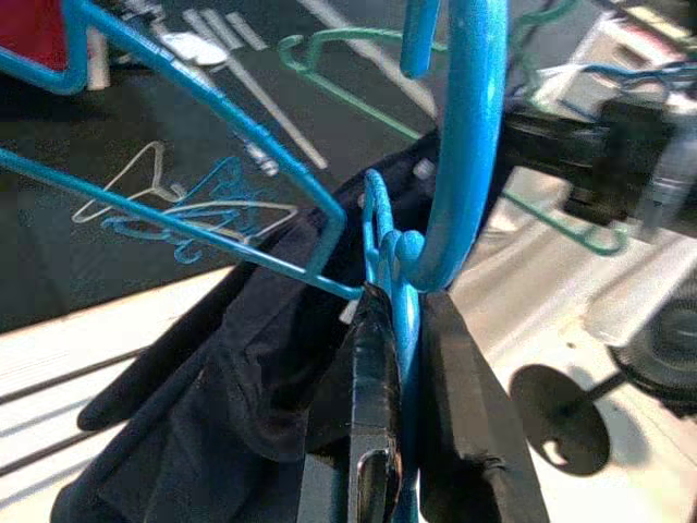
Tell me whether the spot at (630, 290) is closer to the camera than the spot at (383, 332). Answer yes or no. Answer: No.
